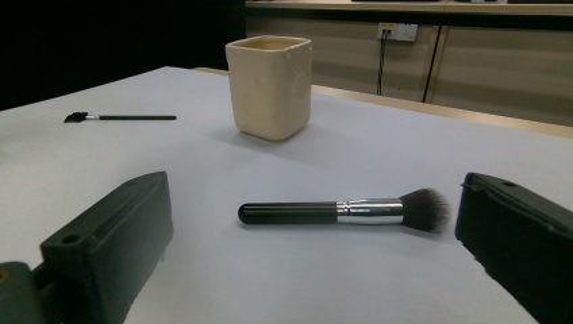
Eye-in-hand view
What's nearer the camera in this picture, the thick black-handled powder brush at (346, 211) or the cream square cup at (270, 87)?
the thick black-handled powder brush
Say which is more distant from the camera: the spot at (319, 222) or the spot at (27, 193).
the spot at (27, 193)
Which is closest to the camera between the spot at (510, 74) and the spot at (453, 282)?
the spot at (453, 282)
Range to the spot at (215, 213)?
9.9 in
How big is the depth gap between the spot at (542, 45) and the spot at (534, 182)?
33.5 in
